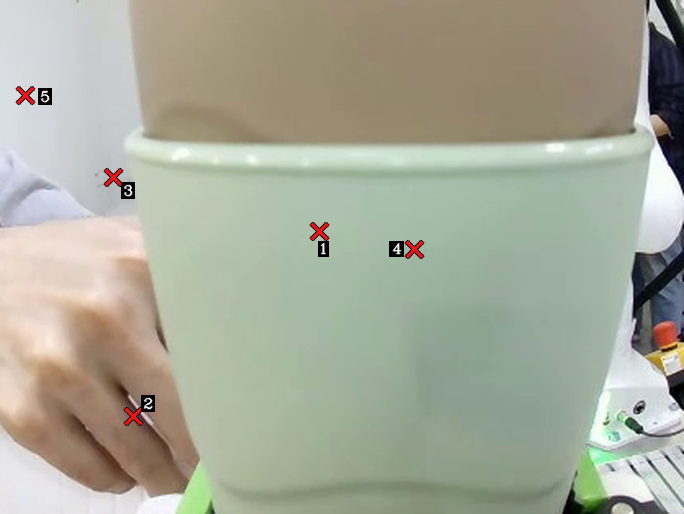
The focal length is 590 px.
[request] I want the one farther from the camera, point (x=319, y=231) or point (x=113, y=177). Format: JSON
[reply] {"answer": "point (x=113, y=177)"}
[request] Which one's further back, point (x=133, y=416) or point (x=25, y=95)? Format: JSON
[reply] {"answer": "point (x=25, y=95)"}
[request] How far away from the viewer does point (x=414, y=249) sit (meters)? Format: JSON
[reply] {"answer_m": 0.06}
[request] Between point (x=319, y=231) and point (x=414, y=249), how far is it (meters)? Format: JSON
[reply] {"answer_m": 0.01}
